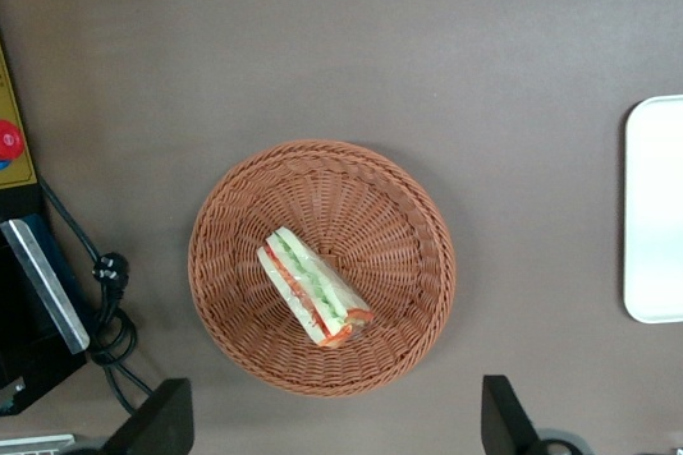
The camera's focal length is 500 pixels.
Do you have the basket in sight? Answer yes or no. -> yes
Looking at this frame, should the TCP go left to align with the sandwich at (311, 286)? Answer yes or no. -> yes
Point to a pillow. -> no pillow in view
